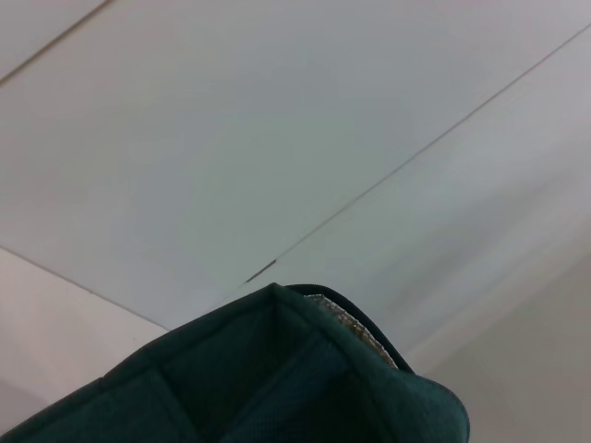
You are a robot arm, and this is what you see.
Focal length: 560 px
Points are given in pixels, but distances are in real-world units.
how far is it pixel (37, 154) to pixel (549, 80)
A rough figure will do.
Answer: 58 cm
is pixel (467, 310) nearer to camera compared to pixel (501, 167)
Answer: no
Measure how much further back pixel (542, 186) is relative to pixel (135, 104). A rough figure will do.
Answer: 55 cm
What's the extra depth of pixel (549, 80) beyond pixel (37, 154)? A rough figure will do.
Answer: 29 cm
